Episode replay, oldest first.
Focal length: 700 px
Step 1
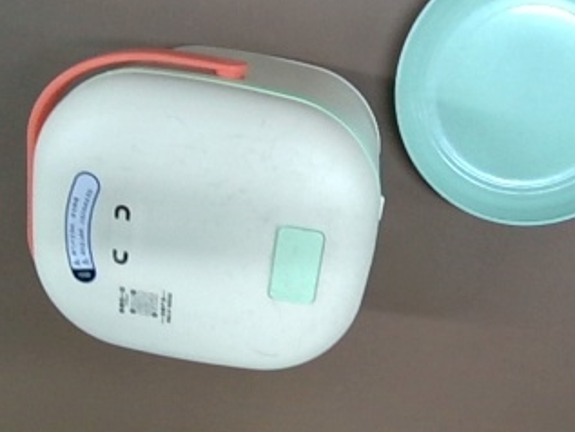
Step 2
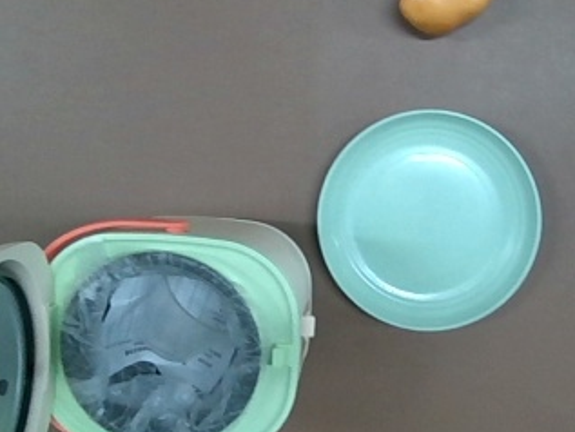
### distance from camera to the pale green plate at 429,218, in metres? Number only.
0.64

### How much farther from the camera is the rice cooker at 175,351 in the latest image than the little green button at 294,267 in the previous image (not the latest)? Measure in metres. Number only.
0.10

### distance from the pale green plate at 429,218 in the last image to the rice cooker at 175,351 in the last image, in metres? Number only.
0.27

